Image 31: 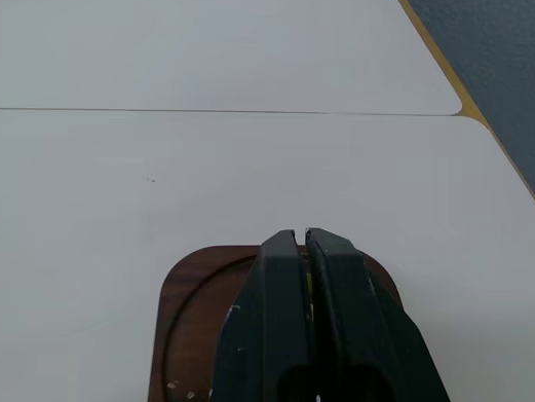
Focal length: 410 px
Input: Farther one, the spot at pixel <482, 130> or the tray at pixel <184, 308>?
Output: The spot at pixel <482, 130>
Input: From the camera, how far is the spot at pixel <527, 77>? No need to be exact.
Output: 15 in
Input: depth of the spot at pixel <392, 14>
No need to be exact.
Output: 14 in
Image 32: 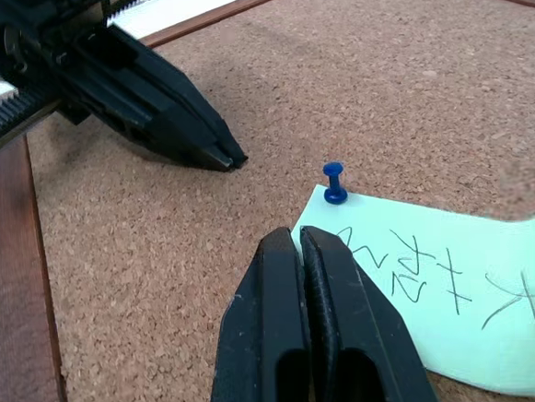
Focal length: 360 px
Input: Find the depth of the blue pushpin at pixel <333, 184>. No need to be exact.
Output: 5 in
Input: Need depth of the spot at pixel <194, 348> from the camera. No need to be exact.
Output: 4 in
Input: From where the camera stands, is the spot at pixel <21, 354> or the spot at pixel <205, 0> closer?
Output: The spot at pixel <21, 354>
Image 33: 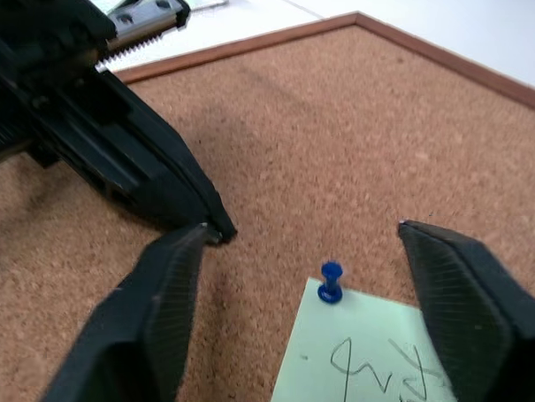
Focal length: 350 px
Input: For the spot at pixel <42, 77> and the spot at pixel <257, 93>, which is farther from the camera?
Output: The spot at pixel <257, 93>
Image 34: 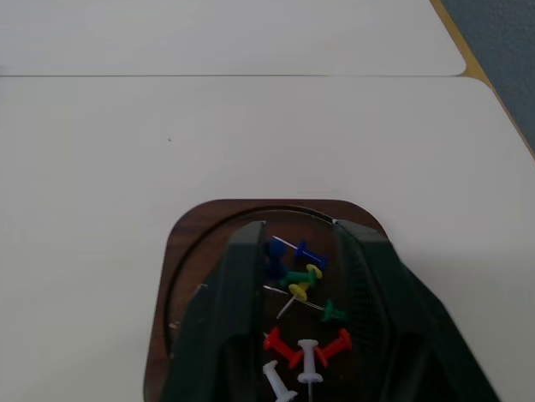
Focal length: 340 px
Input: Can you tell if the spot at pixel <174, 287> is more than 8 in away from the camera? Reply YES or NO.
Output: NO
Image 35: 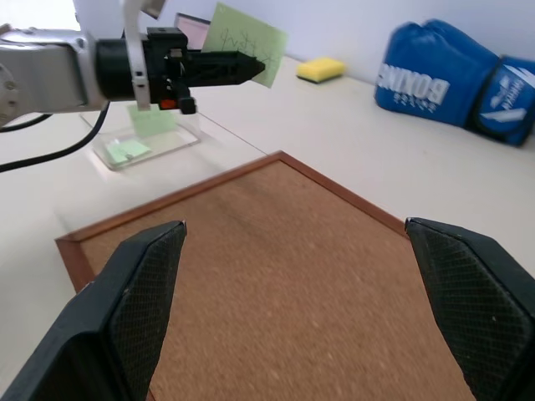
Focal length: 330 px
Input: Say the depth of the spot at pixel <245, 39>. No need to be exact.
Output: 12 in
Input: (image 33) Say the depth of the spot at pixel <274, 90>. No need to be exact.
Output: 8 in
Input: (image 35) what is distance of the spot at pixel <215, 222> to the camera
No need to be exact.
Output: 14 in
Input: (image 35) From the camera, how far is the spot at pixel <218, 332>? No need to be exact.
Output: 10 in
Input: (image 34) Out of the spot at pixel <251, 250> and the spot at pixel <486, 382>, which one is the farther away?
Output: The spot at pixel <251, 250>
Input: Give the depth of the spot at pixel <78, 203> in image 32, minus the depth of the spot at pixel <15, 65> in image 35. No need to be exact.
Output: -4 in
